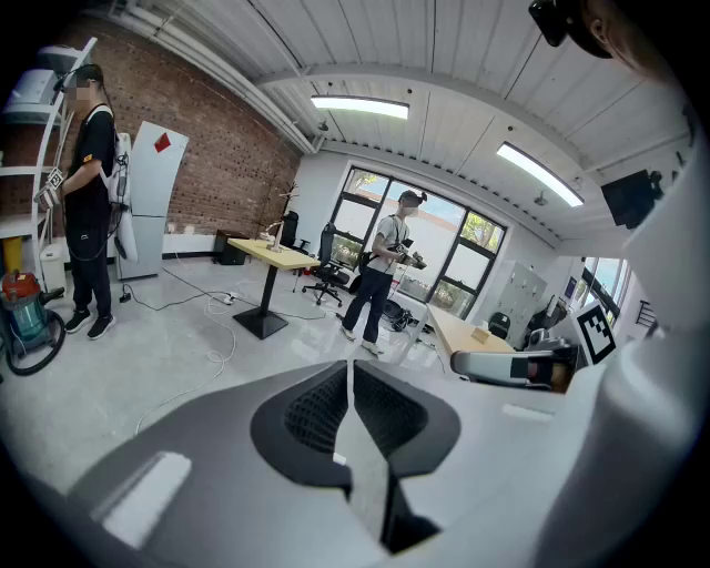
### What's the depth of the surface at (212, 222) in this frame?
2165 millimetres

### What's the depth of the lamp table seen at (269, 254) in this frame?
1155 millimetres

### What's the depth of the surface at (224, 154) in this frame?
1773 millimetres

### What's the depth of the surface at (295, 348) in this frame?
1396 millimetres

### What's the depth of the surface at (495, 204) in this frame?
2365 millimetres

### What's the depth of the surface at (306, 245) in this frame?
3591 millimetres

